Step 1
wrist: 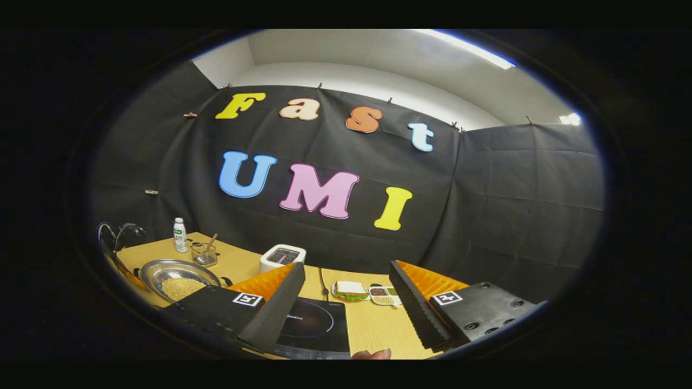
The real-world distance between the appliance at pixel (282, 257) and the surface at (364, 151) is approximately 695 mm.
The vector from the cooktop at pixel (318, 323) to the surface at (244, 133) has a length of 1099 mm.
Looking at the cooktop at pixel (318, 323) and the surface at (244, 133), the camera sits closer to the cooktop at pixel (318, 323).
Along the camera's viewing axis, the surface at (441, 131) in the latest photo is 847 mm out.
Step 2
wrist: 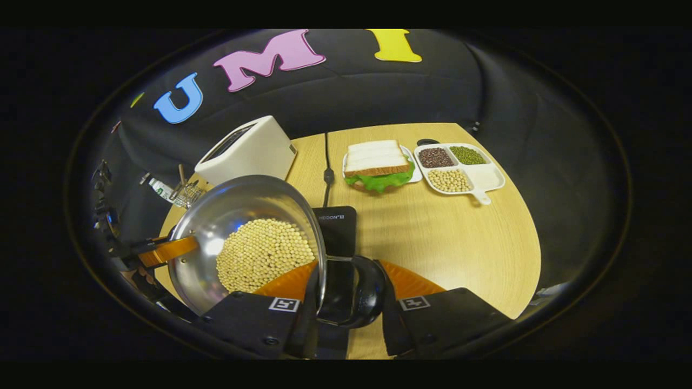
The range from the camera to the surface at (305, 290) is 89 mm.
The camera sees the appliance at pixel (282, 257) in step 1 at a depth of 529 mm.
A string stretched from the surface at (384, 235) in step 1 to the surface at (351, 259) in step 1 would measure 236 mm.
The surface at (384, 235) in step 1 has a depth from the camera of 872 mm.
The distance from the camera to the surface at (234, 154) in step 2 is 194 mm.
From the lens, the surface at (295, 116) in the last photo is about 481 mm away.
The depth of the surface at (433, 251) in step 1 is 876 mm.
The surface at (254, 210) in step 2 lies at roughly 217 mm from the camera.
